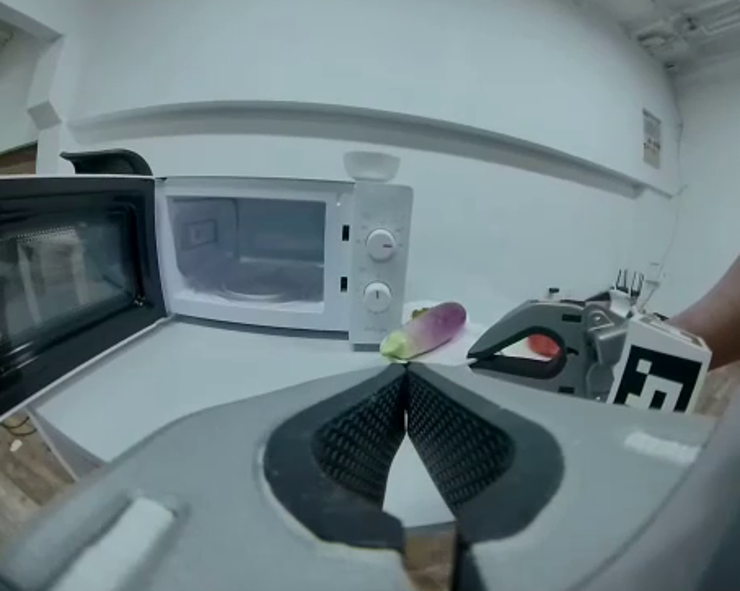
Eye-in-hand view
the open microwave near column 282, row 259 distance from lens ... 0.650 meters.
the spot at column 460, row 438 distance from lens ... 0.072 meters.
the spot at column 328, row 135 distance from lens ... 1.241 meters.
the spot at column 603, row 184 distance from lens ... 1.387 meters.
the spot at column 331, row 347 distance from lens ... 0.415 meters.
the spot at column 607, row 101 distance from lens ... 1.008 meters.
lens-to-spot at column 525, row 87 distance ... 1.014 meters.
viewer distance to the spot at column 369, row 332 ... 0.390 meters.
